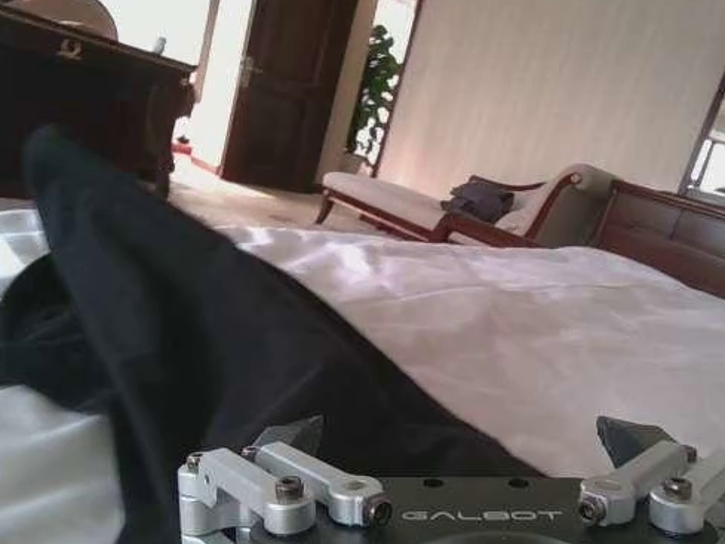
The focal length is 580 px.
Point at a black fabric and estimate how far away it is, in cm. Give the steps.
Location: (481, 200)
Edges: (452, 191), (510, 208)
Apparent span = sqrt((510 - 452)**2 + (208 - 191)**2) = 60 px
Real span ~ 38.6 cm
Depth = focal length * real span / apparent span = 580 * 38.6 / 60 = 373.1 cm
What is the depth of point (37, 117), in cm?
272.7
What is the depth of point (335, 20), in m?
4.938
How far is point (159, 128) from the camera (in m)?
3.260
